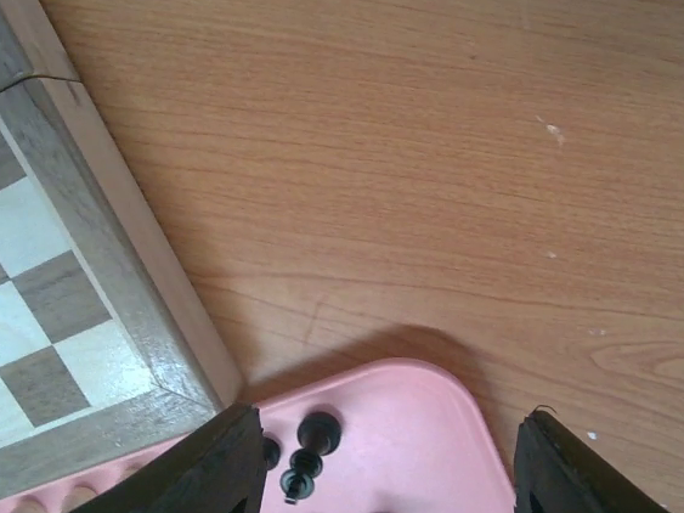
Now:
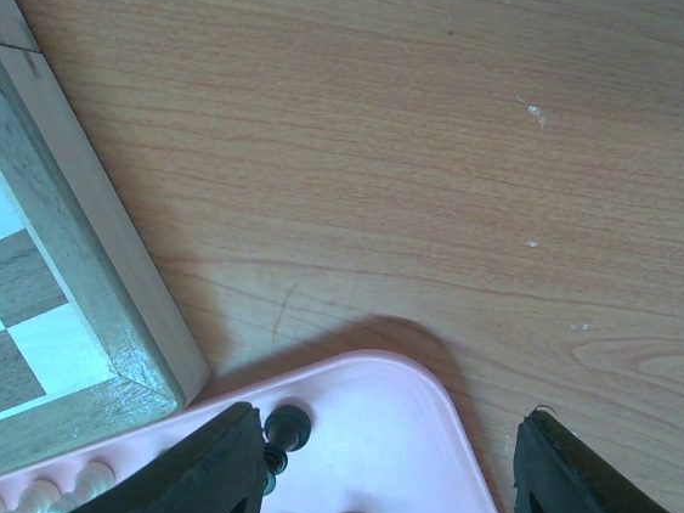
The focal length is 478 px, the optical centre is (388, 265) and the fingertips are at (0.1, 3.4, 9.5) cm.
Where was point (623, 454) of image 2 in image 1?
[640, 452]
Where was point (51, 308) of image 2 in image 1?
[96, 324]
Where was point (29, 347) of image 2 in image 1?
[75, 361]
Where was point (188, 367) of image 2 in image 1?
[224, 378]
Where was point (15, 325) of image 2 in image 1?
[61, 341]
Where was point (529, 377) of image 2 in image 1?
[549, 381]
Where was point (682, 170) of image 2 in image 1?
out of view
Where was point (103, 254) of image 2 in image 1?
[145, 273]
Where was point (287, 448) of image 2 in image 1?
[320, 453]
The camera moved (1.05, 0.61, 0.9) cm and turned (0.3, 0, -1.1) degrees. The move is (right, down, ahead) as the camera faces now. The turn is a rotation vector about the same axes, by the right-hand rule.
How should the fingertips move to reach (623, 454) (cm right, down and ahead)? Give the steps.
In image 1: (640, 452)
Lens distortion: small
With the camera's turn undone = (640, 452) rotated by (-0.3, 0, 1.1) degrees = (637, 460)
Parallax in x = 637 - 623 = 14 px
Pixels from centre = 637 - 388 = 249 px
Depth = (focal length × move right - pixels from centre × move ahead) / parallax = (478 × 1.05 - 249 × 0.9) / 14 = (501.9 - 224.1) / 14 = 277.8 / 14 = 19.8 cm
Right of the camera ≈ 9.9 cm
Down from the camera ≈ 8.0 cm
From the fingertips = (right, down, depth) - fingertips = (9.9, 8.0, 19.8) - (0.1, 3.4, 9.5) = (9.8, 4.6, 10.3) cm
Is that point where the fingertips would close? no
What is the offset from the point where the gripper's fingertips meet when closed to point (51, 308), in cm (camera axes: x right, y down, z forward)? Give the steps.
In image 1: (96, 324)
Lens distortion: small
With the camera's turn undone = (96, 324) rotated by (-0.3, 0, 1.1) degrees = (95, 321)
Parallax in x = 95 - 51 = 44 px
Pixels from centre = 95 - 388 = -293 px
Depth = (focal length × move right - pixels from centre × move ahead) / parallax = (478 × 1.05 - (-293) × 0.9) / 44 = (501.9 - (-263.7)) / 44 = 765.6 / 44 = 17.4 cm
Right of the camera = (x - centre x) × depth / focal length = (51 - 388) × 17.4 / 478 = -12.3 cm
Down from the camera = (y - centre y) × depth / focal length = (308 - 265) × 17.4 / 478 = 1.6 cm
From the fingertips = (right, down, depth) - fingertips = (-12.3, 1.6, 17.4) - (0.1, 3.4, 9.5) = (-12.4, -1.8, 7.9) cm
Is that point where the fingertips would close? no
